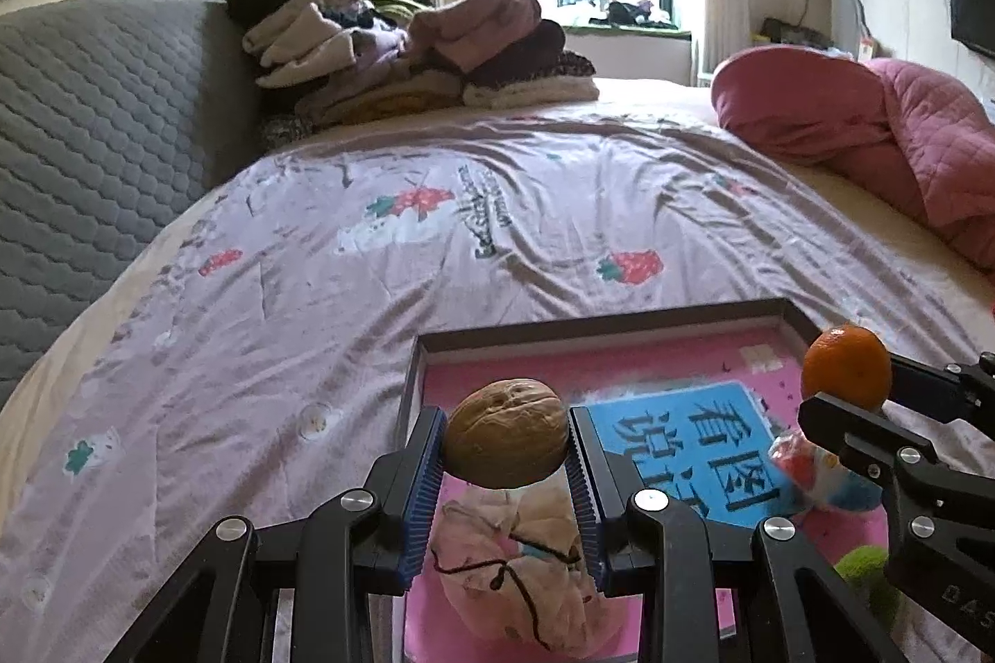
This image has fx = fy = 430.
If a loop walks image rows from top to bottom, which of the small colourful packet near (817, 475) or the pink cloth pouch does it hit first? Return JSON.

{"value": "the small colourful packet"}

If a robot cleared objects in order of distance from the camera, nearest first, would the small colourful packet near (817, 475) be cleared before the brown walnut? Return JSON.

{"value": "no"}

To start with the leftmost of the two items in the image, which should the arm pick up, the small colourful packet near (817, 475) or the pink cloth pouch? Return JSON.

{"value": "the pink cloth pouch"}

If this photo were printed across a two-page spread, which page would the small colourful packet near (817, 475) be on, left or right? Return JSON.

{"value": "right"}

